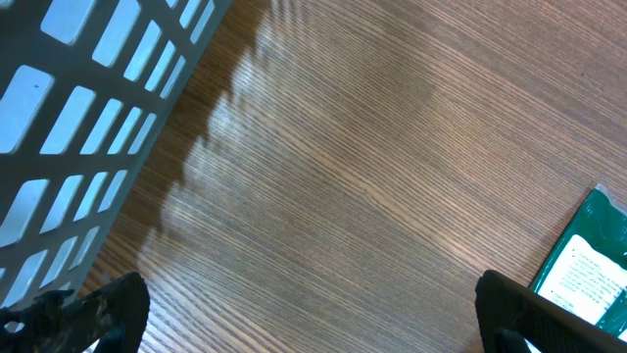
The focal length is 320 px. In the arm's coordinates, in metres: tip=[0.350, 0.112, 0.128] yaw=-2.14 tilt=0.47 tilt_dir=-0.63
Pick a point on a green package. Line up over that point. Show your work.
Green package: pixel (580, 280)
Where the gripper would land: (307, 225)
Error right in the image ~ 0.205 m
Error up in the image ~ -0.040 m
Image right, in the arm's axes = (cos(yaw), sin(yaw)) = (cos(-2.14), sin(-2.14)) = (-0.539, -0.842)
Image up, in the arm's axes = (-sin(yaw), cos(yaw)) = (0.842, -0.539)
Move = error right * image right + error up * image up = 0.205 * (-0.539, -0.842) + (-0.040) * (0.842, -0.539) = (-0.144, -0.151) m
Goal = tip + move = (0.350, 0.112) + (-0.144, -0.151) = (0.206, -0.039) m
Distance to move = sqrt((-0.144)**2 + (-0.151)**2) = 0.209 m
Already lined up (within 0.02 m)? 0.209 >= 0.02, so no
